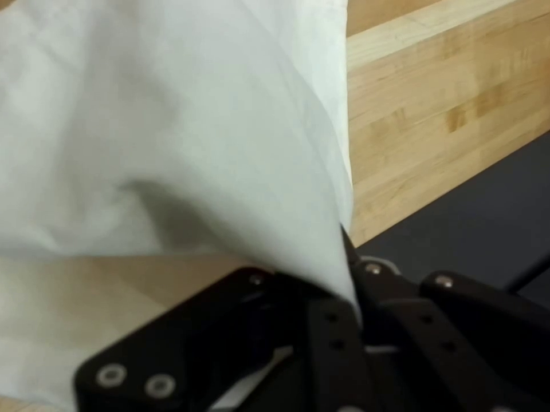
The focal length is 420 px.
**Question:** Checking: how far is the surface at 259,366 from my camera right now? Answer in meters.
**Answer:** 0.12

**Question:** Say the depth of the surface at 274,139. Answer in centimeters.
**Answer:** 14

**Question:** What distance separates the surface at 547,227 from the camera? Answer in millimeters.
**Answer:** 2553

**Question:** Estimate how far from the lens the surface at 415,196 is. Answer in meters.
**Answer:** 0.44

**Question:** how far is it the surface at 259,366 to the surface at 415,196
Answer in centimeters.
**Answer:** 36

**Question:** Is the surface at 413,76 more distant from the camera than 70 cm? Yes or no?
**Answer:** no

